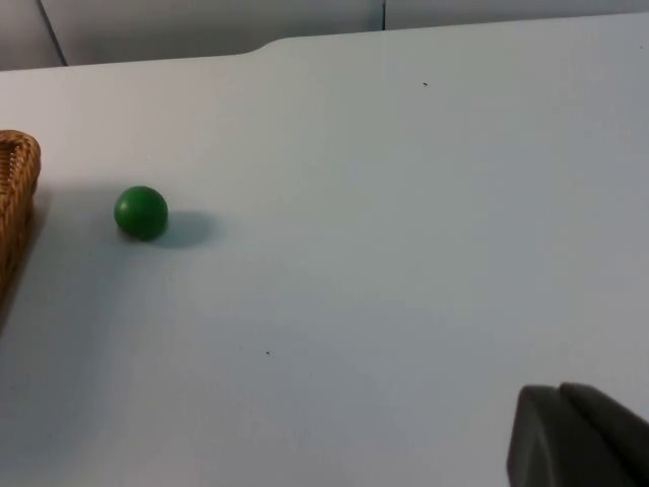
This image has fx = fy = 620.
[request] To grasp the ball at pixel (140, 212), what opening width is needed?
[reply] 42 millimetres
[request] Compute the depth of the ball at pixel (140, 212) in camera coordinates.
[reply] 503 millimetres
